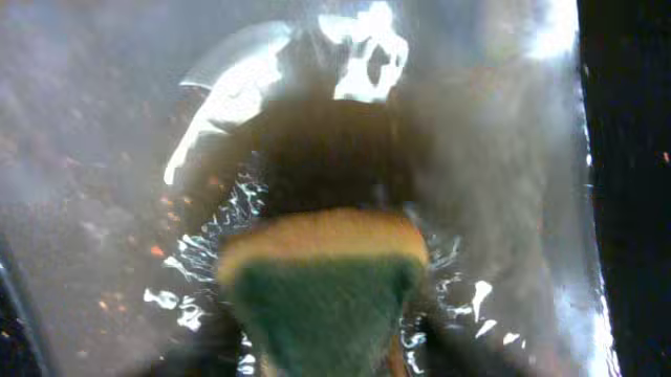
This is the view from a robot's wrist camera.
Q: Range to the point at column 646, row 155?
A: Close to 8.2 cm.
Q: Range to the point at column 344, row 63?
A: Close to 9.2 cm.
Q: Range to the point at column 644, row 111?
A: Close to 8.0 cm.
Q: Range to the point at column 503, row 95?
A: Close to 9.6 cm.
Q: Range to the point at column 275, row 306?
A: Close to 7.5 cm.
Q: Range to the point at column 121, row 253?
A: Close to 10.0 cm.
